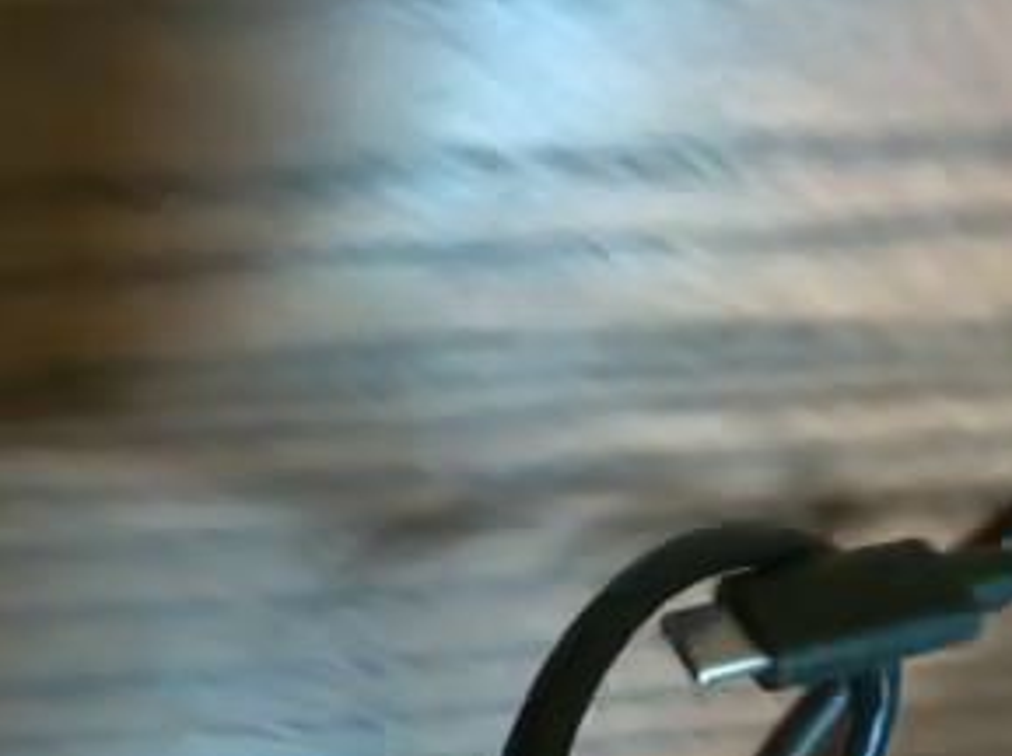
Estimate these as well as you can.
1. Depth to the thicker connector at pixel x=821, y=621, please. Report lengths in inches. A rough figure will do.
Looks like 4 in.
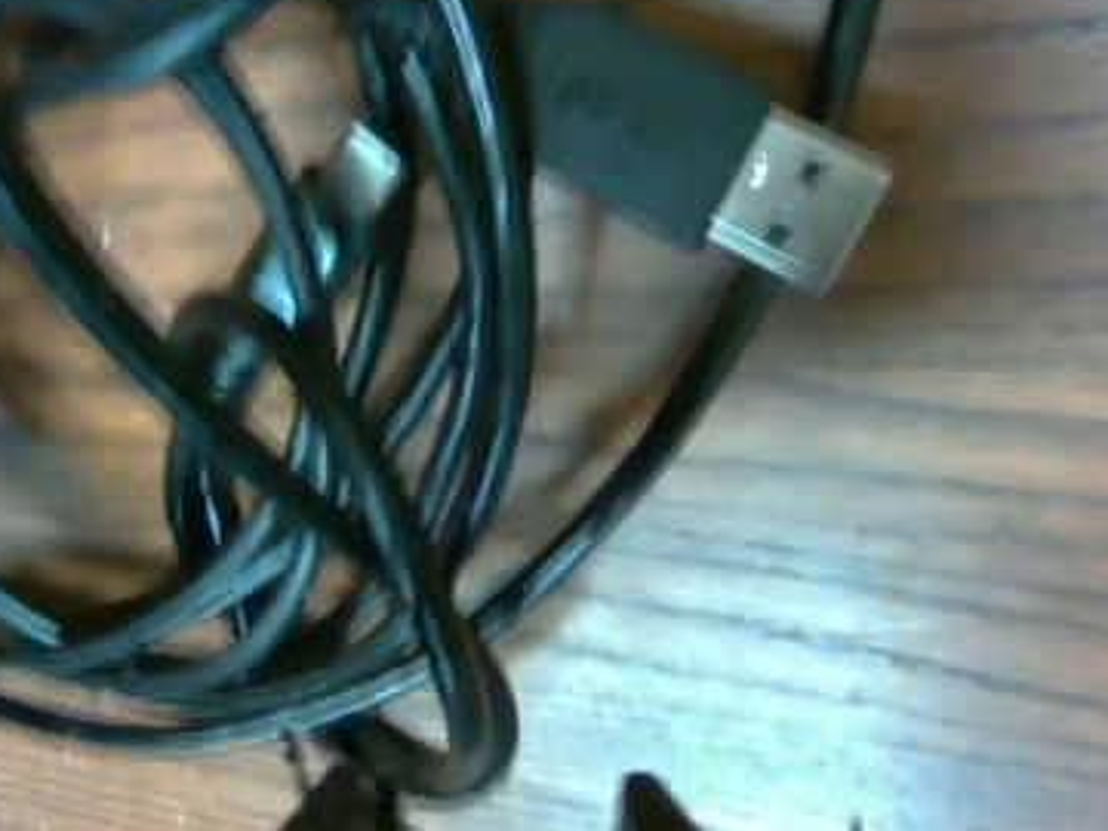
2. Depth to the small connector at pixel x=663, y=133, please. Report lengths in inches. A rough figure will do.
Looks like 4 in.
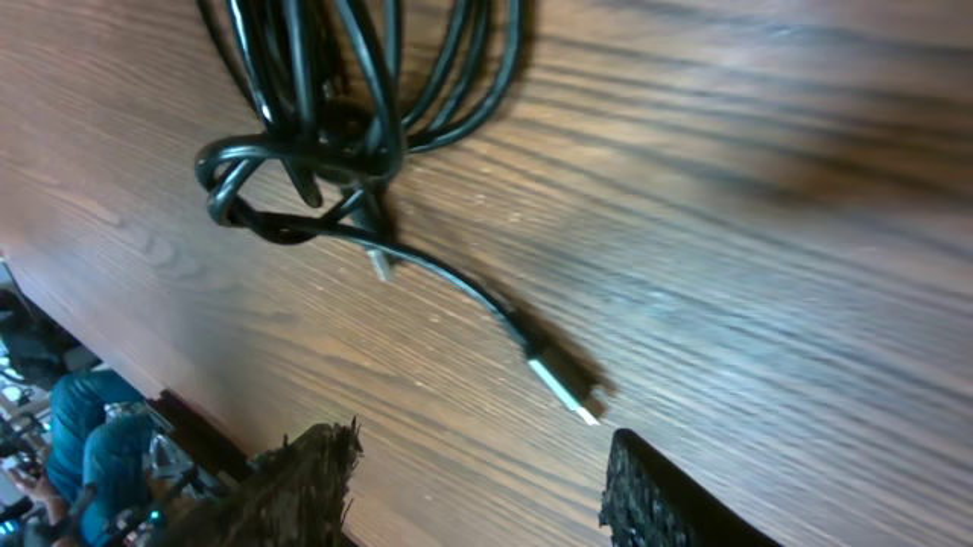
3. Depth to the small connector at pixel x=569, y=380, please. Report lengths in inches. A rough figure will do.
Looks like 6 in.
